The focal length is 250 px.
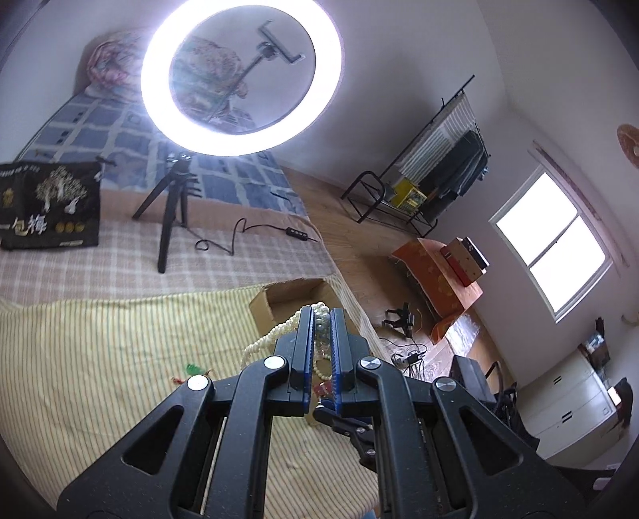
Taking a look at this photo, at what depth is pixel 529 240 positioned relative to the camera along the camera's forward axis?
240.4cm

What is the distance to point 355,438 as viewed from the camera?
174 millimetres

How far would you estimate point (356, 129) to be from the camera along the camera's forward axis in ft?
6.230

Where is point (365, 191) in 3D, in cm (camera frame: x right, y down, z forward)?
(46.9, -64.1, 250.2)

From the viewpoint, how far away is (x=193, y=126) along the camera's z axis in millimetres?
268

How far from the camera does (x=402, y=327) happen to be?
131.6 centimetres

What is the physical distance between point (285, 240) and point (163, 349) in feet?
1.417

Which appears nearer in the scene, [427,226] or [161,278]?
[161,278]

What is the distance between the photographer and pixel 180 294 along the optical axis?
35.6cm

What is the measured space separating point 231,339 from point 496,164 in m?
3.624

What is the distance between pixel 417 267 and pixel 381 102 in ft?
4.528

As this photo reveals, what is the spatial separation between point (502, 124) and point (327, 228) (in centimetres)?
310.3

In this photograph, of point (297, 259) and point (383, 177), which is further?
point (383, 177)

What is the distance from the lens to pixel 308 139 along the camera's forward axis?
71.13 inches

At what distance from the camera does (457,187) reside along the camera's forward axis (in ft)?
6.840

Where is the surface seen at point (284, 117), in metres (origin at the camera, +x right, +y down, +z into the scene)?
(-0.052, -0.192, 0.314)

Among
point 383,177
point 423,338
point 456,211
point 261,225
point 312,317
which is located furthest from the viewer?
point 456,211
